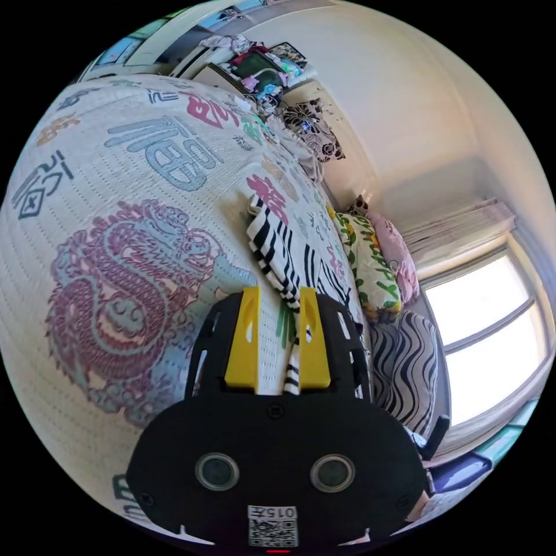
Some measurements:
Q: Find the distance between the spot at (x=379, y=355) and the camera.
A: 116.7 centimeters
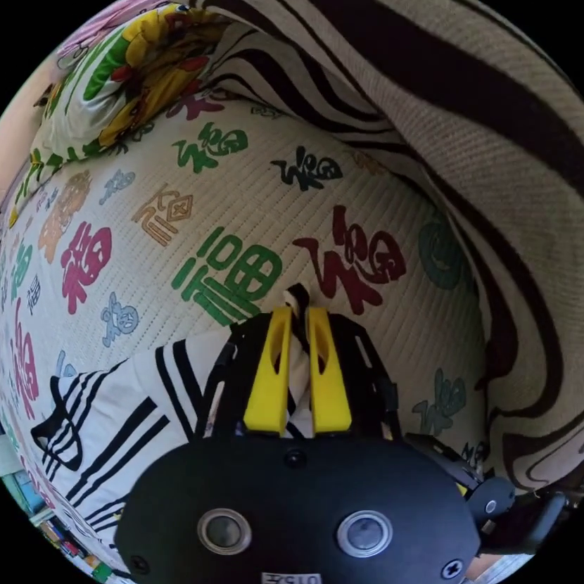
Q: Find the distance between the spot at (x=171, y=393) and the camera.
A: 17.7 centimeters
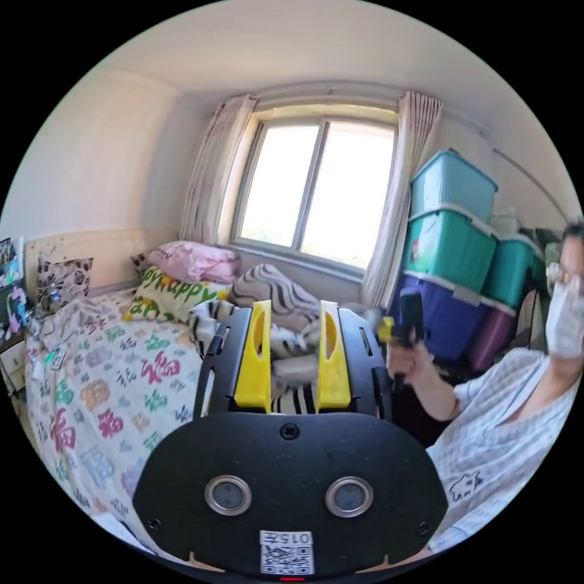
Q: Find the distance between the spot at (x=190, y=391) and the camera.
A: 93.7 centimeters
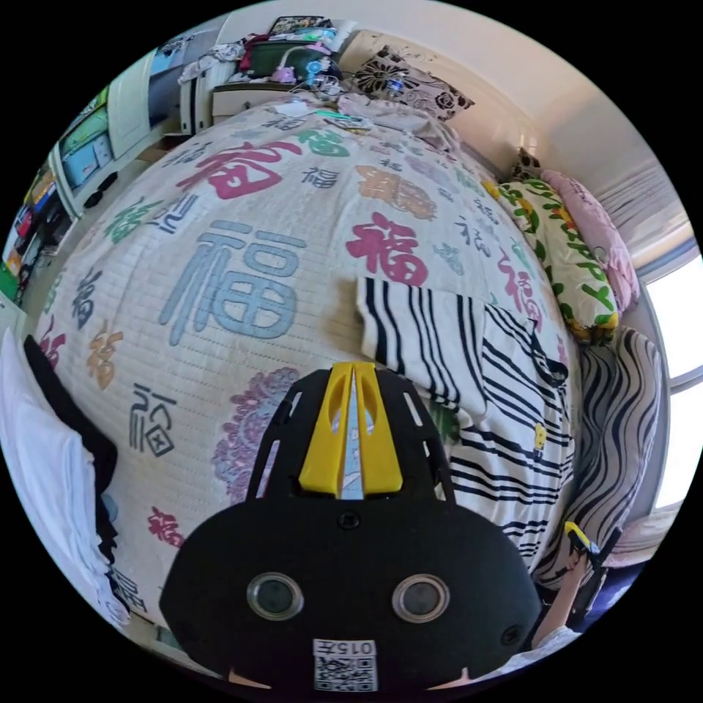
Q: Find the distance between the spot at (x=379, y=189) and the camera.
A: 43.6 centimeters
